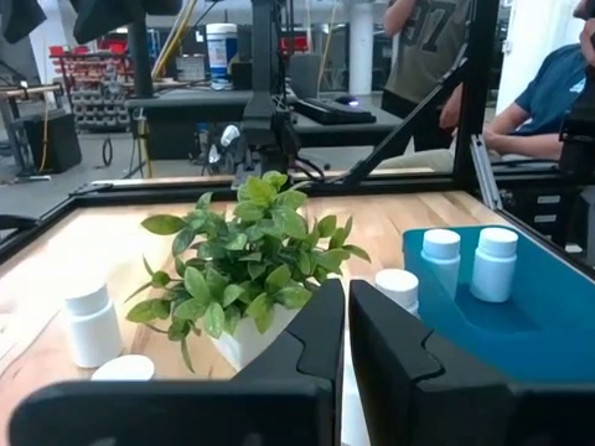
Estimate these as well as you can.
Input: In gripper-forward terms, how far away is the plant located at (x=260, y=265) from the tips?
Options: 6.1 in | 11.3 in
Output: 6.1 in
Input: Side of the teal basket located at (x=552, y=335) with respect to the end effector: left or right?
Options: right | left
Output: right
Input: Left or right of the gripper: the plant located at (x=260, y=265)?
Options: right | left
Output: left
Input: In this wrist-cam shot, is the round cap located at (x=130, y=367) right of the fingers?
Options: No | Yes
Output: No
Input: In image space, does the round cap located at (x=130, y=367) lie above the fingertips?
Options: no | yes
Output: no
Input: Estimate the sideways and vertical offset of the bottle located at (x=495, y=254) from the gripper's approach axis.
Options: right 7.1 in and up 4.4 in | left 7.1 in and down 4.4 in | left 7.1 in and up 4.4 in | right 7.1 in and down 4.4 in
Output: right 7.1 in and down 4.4 in
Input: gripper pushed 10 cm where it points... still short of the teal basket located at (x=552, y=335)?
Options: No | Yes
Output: Yes
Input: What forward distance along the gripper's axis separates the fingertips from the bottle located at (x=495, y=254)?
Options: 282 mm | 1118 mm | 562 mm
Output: 282 mm
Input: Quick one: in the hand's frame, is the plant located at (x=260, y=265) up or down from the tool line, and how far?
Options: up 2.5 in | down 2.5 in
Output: down 2.5 in
